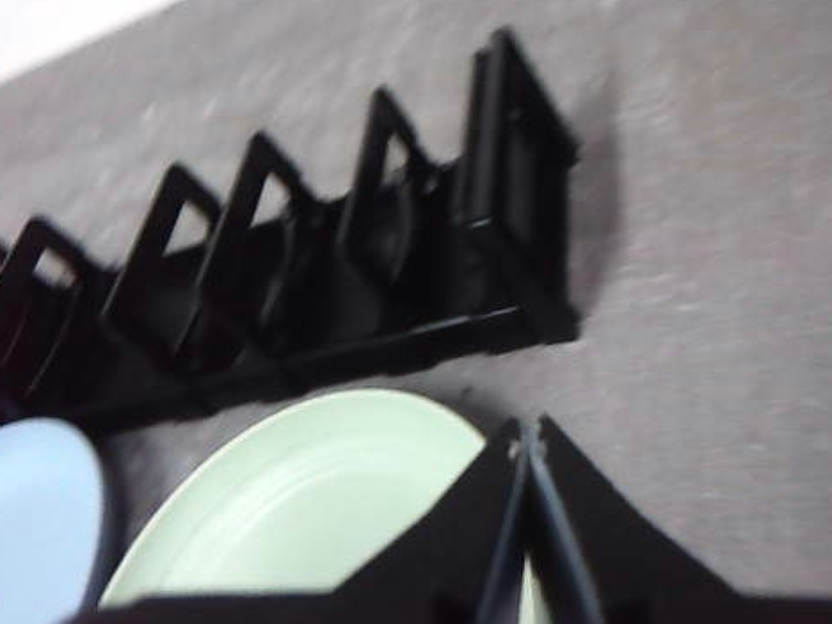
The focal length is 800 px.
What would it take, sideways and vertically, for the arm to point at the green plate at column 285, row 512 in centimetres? 10.6 to the left, 14.5 down
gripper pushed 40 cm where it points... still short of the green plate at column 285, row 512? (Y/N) N
